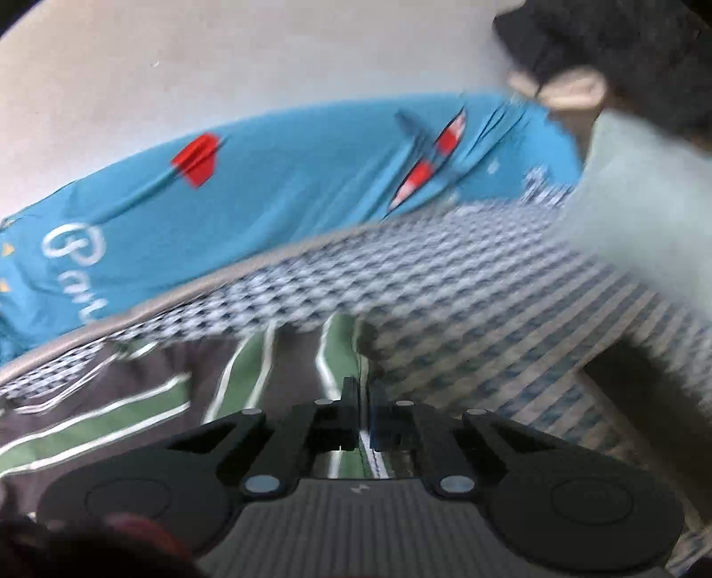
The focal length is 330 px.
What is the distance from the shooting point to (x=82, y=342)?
0.905 feet

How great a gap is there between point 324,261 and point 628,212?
367mm

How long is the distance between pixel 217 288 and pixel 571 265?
15.08 inches

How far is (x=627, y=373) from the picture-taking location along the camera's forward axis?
0.605 feet

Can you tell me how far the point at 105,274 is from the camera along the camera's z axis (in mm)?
290

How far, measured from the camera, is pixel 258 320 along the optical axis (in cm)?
27.9

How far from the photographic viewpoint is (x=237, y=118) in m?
0.37

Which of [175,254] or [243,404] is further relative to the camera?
[175,254]

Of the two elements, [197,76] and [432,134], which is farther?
[432,134]

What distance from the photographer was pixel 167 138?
343 millimetres

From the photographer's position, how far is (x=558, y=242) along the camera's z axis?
1.103 ft

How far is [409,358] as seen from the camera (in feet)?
0.76

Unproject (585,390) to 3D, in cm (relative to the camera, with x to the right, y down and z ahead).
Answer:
(15.9, 5.7, 18.6)

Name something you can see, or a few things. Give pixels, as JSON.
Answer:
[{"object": "pale pillow", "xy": [645, 213]}]

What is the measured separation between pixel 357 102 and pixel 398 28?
0.628ft

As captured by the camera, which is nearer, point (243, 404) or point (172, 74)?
point (243, 404)

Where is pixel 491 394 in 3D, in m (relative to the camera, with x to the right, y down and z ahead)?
(0.087, 0.056, 0.199)

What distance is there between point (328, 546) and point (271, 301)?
0.28 meters
